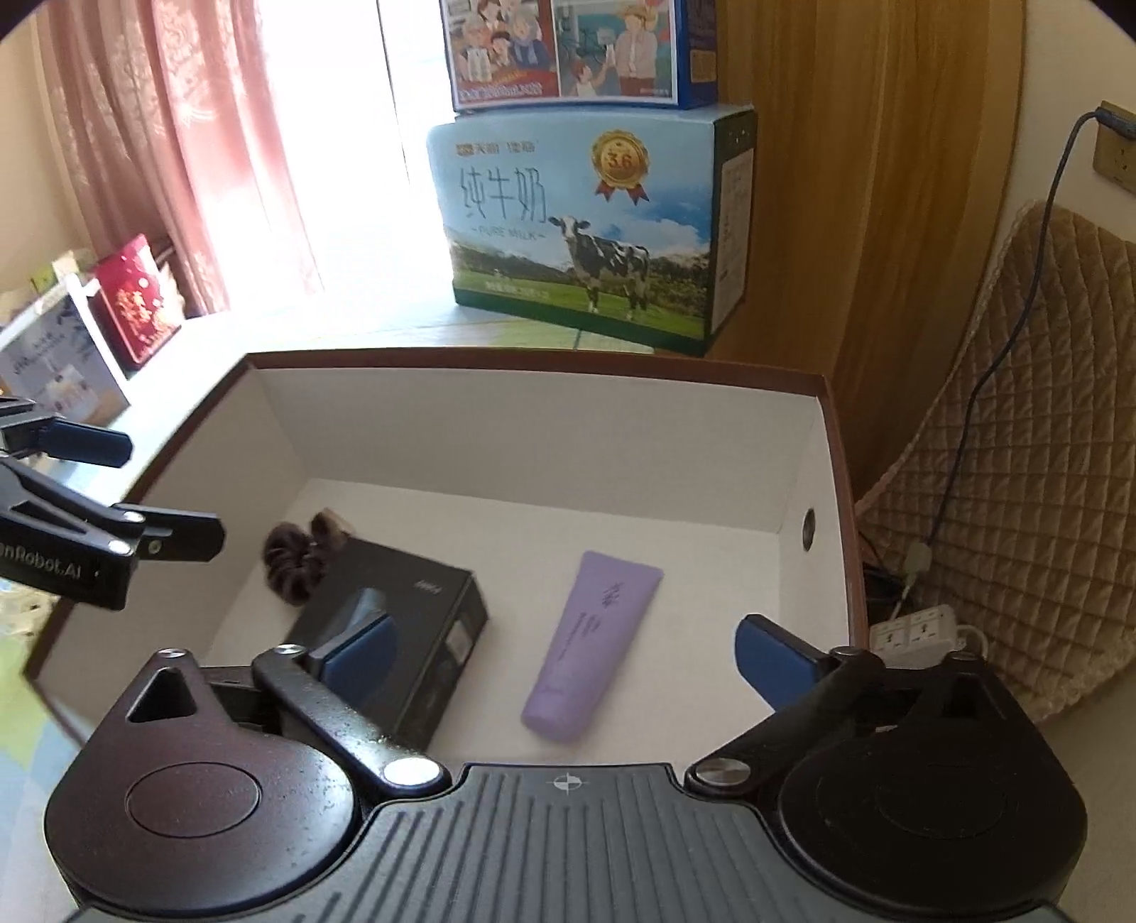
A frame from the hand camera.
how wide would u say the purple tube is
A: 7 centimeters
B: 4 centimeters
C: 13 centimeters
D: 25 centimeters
B
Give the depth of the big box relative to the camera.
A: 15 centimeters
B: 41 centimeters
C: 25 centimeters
C
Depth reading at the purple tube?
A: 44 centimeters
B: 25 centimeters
B
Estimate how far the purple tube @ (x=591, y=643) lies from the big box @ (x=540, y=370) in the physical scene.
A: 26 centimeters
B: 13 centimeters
B
